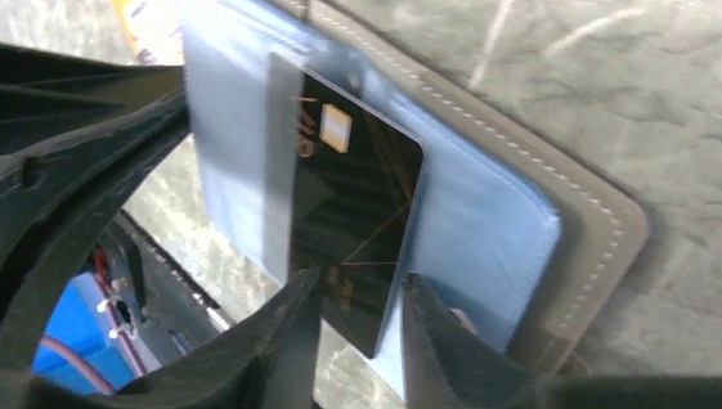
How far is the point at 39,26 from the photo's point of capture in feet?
1.33

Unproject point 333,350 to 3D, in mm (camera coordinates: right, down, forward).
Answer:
(-10, 56, 214)

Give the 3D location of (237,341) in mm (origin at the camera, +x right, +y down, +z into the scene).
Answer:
(-21, 23, 94)

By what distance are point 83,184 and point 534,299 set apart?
0.433 ft

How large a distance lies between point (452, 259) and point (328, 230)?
4.5cm

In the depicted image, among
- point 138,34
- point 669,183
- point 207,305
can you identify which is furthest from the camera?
point 207,305

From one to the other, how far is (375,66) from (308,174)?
0.04 meters

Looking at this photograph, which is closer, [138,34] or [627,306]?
[627,306]

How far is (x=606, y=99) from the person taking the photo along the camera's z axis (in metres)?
0.10

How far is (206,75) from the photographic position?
0.18 meters

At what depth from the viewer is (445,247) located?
129 millimetres

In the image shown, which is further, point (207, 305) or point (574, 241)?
point (207, 305)

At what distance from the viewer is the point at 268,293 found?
0.807ft

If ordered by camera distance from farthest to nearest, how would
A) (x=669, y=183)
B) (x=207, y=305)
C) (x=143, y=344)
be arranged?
(x=143, y=344)
(x=207, y=305)
(x=669, y=183)

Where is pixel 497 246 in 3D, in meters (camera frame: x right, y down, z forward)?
(0.029, 0.009, 0.117)

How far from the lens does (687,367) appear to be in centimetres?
10.2

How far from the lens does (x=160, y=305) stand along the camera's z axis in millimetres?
391

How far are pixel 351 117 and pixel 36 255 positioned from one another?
92 mm

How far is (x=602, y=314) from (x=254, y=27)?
0.12 m

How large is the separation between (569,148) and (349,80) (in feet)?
0.19

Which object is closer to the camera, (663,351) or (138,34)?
(663,351)

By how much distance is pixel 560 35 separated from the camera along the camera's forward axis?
101 millimetres

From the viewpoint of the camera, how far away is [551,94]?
10.6 cm
